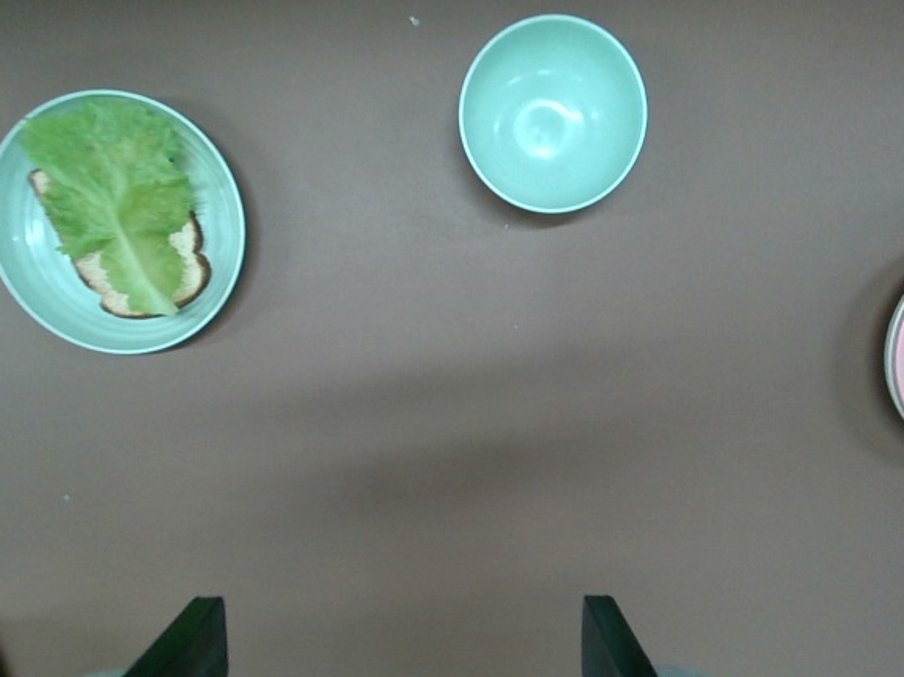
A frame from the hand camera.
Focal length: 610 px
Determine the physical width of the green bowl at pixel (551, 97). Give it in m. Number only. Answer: 0.134
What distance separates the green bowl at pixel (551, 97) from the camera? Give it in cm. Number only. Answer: 46.5
